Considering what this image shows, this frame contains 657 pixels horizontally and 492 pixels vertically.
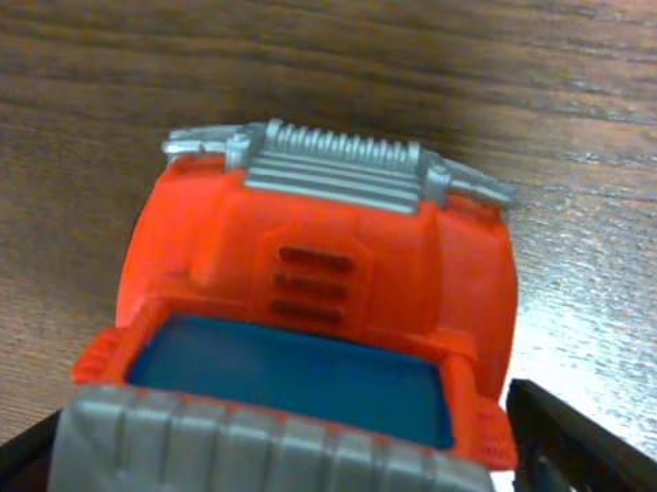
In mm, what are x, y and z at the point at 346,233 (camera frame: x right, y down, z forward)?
(2, -2, 61)

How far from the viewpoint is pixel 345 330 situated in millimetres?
62

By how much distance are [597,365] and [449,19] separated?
81 millimetres

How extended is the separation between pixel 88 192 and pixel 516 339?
0.10 m

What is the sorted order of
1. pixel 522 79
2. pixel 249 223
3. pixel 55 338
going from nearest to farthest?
pixel 249 223 < pixel 522 79 < pixel 55 338

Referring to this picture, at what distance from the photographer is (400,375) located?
0.06 m

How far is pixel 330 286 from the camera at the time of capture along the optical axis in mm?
62

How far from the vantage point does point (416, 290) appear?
6.2 cm

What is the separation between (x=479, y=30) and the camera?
0.08 meters

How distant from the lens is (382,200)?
0.06 meters

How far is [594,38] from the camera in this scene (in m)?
0.08

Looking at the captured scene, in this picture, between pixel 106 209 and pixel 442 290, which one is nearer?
pixel 442 290

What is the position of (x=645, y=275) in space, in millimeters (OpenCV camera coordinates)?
(66, 6, 96)

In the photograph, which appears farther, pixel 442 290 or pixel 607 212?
pixel 607 212

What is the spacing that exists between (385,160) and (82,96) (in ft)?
0.22

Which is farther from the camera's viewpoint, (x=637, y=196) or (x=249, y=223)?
(x=637, y=196)

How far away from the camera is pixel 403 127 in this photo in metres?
0.09

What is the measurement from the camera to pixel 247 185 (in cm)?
6.3

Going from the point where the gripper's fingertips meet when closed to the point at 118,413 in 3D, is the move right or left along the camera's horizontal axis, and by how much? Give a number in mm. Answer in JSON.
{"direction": "left", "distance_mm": 17}

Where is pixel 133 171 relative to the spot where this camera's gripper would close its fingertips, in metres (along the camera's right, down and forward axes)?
(-0.038, -0.051, 0.002)

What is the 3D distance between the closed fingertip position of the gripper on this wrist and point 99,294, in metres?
0.06

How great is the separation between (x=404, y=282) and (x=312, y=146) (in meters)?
0.03

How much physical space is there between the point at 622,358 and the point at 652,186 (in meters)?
0.04

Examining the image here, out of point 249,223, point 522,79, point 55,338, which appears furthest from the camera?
point 55,338

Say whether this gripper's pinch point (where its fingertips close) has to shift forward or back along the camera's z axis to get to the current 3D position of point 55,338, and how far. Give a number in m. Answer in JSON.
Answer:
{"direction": "forward", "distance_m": 0.018}

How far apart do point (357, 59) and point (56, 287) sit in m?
0.09

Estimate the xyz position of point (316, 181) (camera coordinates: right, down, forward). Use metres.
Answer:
(-0.002, -0.010, 0.065)
